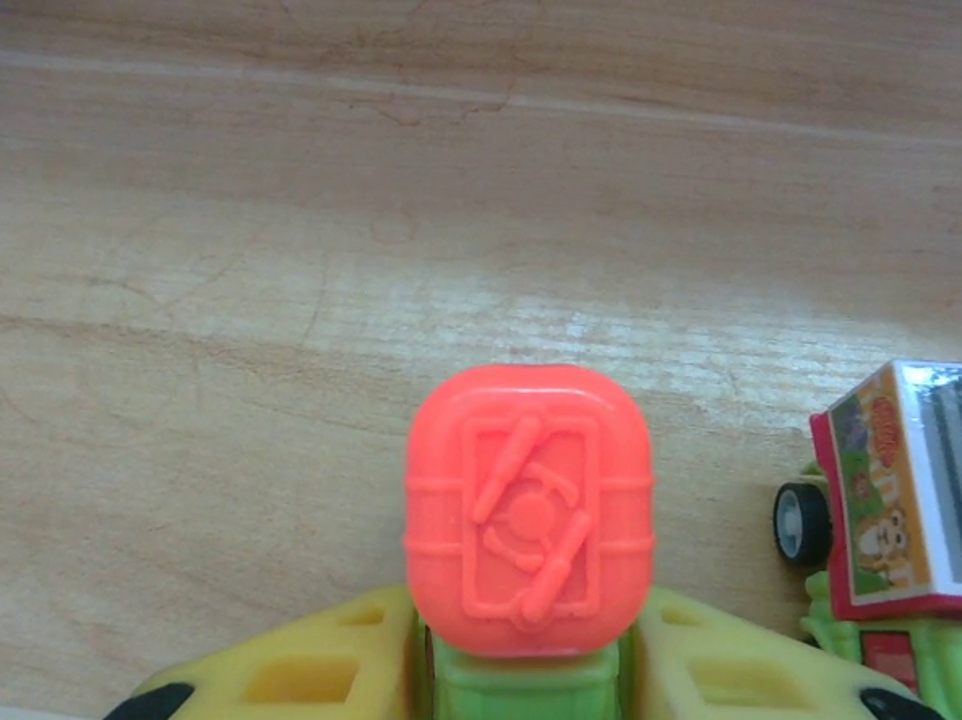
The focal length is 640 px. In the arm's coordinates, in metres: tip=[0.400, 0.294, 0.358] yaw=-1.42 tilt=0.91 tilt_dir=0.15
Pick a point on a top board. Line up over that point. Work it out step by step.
Top board: at (489, 195)
Going straight down, the gripper lands at: (525, 617)
Offset right in the picture ≈ -0.007 m
Offset up in the picture ≈ 0.084 m
Picture right, in the arm's axes = (cos(yaw), sin(yaw)) = (cos(-1.42), sin(-1.42)) = (0.150, -0.989)
Picture up, in the arm's axes = (-sin(yaw), cos(yaw)) = (0.989, 0.150)
Move = offset right × picture right + offset up × picture up = -0.007 × (0.150, -0.989) + 0.084 × (0.989, 0.150) = (0.082, 0.020) m
Target = tip + move = (0.400, 0.294) + (0.082, 0.020) = (0.482, 0.314) m
Length of the move = √(0.082² + 0.020²) = 0.084 m
Lined up to begin with (within 0.02 m)? 0.084 ≥ 0.02, so no
